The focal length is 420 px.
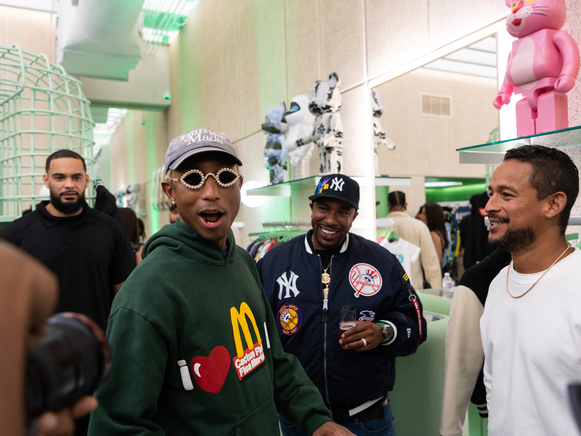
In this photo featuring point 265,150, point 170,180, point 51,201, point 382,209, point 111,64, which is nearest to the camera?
point 170,180

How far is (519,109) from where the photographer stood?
166 cm

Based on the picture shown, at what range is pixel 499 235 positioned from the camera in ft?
4.04

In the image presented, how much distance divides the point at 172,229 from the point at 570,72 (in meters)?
1.46

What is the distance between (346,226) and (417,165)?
104 centimetres

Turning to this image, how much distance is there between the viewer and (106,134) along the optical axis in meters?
14.5

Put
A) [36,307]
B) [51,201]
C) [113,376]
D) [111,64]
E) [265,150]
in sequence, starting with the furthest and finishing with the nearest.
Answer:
[111,64] > [265,150] > [51,201] > [113,376] > [36,307]

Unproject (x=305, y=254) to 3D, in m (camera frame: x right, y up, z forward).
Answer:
(0.07, -0.17, 1.94)

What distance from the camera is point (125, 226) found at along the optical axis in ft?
13.1

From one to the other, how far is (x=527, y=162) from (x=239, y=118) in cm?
430

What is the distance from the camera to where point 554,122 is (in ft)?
5.03

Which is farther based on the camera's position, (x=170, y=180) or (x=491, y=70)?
(x=491, y=70)

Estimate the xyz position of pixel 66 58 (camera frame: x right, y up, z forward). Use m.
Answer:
(-3.14, 2.24, 5.98)

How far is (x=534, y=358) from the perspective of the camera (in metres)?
1.09

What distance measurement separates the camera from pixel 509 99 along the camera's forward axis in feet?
5.56

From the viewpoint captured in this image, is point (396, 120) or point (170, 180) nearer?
point (170, 180)

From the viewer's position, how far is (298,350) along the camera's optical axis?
179cm

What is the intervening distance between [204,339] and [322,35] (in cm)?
313

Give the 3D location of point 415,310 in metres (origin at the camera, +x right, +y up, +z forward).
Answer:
(0.55, -0.41, 1.86)

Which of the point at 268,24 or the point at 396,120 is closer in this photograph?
the point at 396,120

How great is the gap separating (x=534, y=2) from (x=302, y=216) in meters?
2.58

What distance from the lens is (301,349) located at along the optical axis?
178 cm

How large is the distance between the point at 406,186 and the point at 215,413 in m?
2.12
